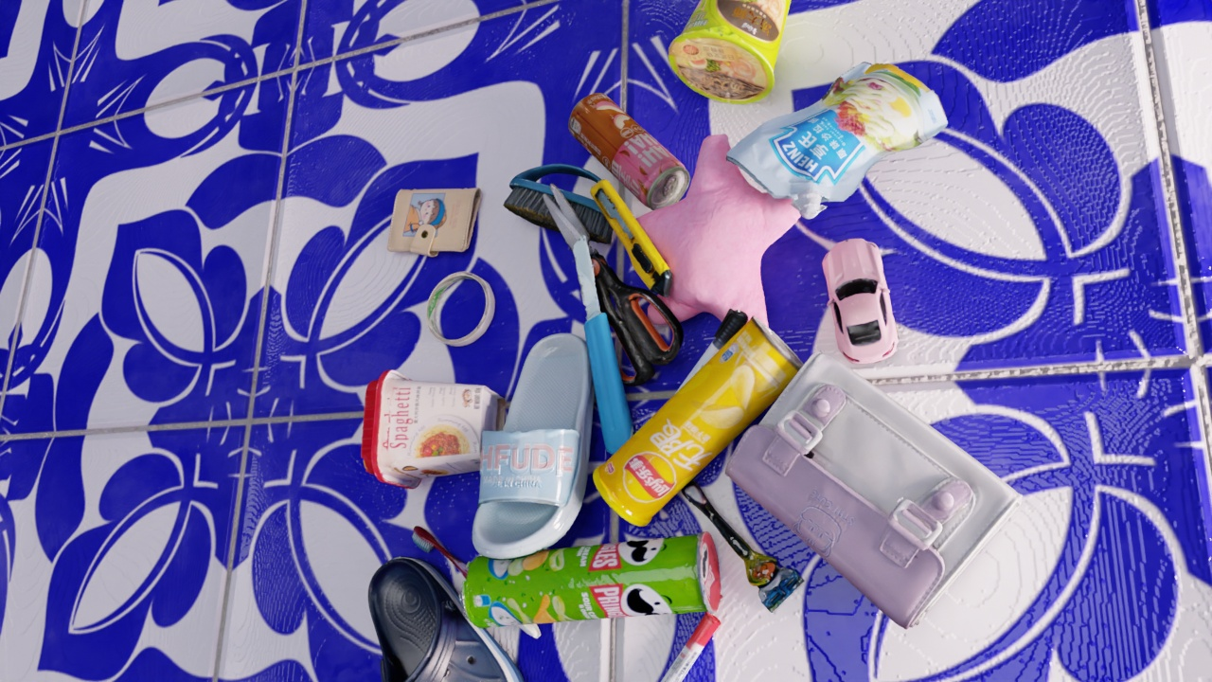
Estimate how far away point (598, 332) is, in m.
0.857
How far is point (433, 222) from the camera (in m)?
1.020
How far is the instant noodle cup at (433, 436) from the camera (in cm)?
90.8
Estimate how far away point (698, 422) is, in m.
0.762
